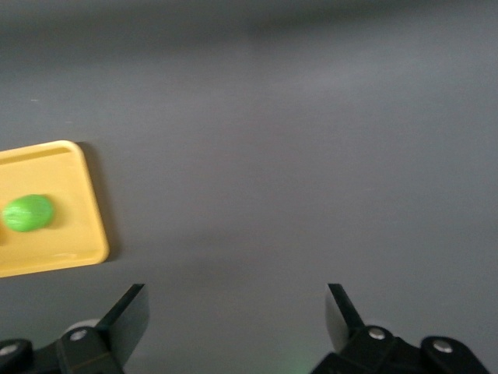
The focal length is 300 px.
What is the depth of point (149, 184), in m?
0.615
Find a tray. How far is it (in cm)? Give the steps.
Position in the image: (78, 226)
Opposite edges: (38, 144), (56, 269)
Size in the image = √((56 − 38)² + (269 − 144)²) = 126 px
Real size ≈ 26.8 cm
Distance from the camera = focal length × real size / size in the image = 300 × 26.8 / 126 = 63.8 cm
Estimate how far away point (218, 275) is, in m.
0.639
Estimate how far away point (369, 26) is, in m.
0.535
